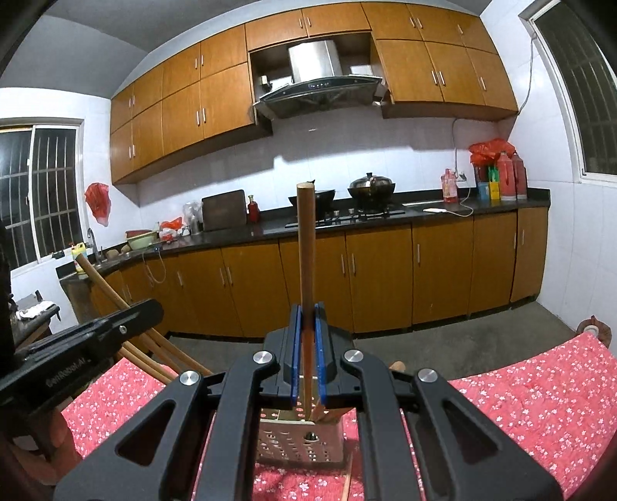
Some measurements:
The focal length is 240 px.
In this image, the depth of point (x=396, y=249) is roughly 4.1 ft.
Judging by eye, point (x=115, y=247) is 5.6 ft from the camera.
Point (x=201, y=148) appears at a camera distance of 5.3 ft.
